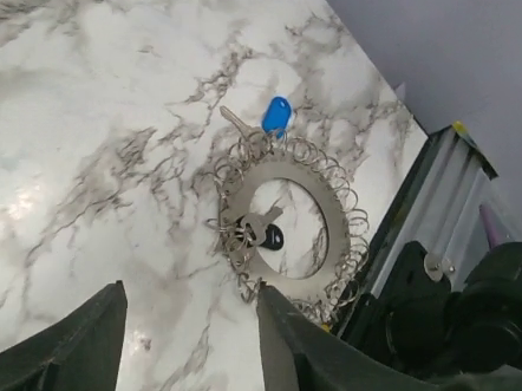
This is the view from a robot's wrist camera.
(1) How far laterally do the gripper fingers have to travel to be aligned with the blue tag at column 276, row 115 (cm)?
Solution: 6.5cm to the right
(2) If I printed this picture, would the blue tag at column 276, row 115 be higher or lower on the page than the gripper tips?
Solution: Higher
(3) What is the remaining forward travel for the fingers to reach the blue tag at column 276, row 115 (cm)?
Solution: About 26.3cm
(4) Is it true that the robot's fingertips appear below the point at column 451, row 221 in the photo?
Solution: Yes
